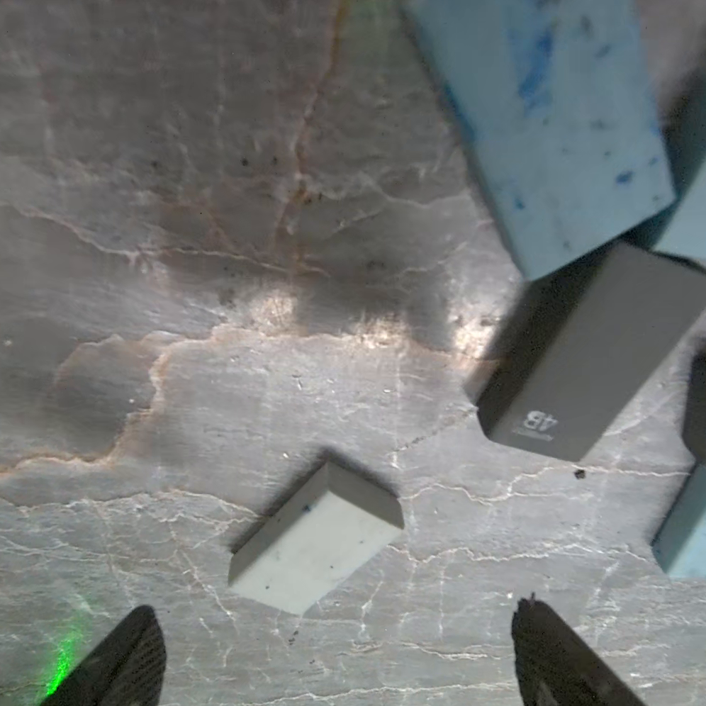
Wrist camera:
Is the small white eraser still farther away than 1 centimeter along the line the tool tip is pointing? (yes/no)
yes
